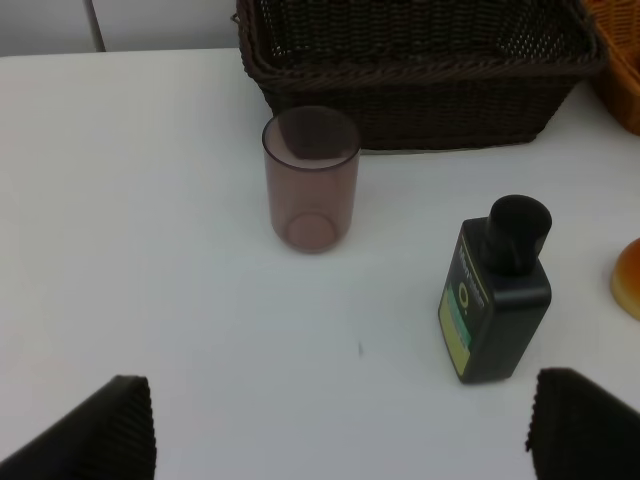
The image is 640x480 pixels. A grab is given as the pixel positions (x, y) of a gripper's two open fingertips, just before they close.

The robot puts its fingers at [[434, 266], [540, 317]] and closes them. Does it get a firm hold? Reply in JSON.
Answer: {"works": false, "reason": "misses"}

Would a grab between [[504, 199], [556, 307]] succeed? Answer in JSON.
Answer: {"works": true}

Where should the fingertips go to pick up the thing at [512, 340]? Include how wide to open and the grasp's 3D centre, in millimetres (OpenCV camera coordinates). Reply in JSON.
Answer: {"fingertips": [[458, 230], [559, 277]], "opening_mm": 60, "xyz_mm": [102, 5, 342]}

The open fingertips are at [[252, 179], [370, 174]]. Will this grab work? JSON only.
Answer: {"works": true}

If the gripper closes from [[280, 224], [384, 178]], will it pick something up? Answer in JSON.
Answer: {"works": false, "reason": "slips"}

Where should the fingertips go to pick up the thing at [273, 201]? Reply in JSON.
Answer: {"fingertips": [[249, 168], [371, 172]]}

